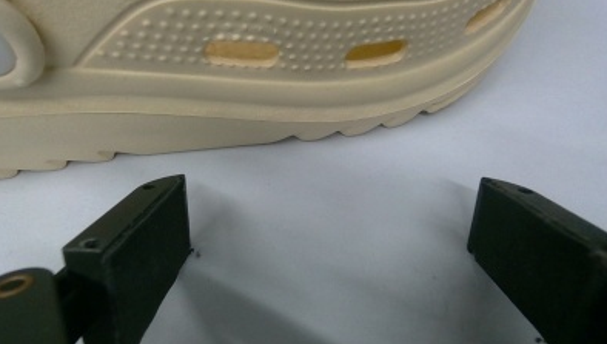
How long would a straight line from the spot at pixel (333, 111) to the spot at pixel (125, 23) be?
[1] 24.3 cm
[2] 11.8 cm
[3] 2.8 cm
[4] 5.8 cm
Answer: 4
What's the camera's distance to the spot at pixel (256, 327)?
[1] 9.1 cm
[2] 2.0 cm
[3] 4.3 cm
Answer: 1
closer one? the spot at pixel (583, 97) / the spot at pixel (333, 111)
[1] the spot at pixel (333, 111)
[2] the spot at pixel (583, 97)
Answer: 1
So how far away from us is the spot at pixel (558, 138) in this picture?
[1] 22.6 cm
[2] 12.0 cm
[3] 6.4 cm
Answer: 2
Tell me which of the spot at pixel (436, 167) and the spot at pixel (125, 23) is more distant from the lens.
[1] the spot at pixel (125, 23)
[2] the spot at pixel (436, 167)
Answer: 2
Measure the spot at pixel (583, 97) to the spot at pixel (250, 321), straight line.
[1] 14.4 cm
[2] 25.1 cm
Answer: 1
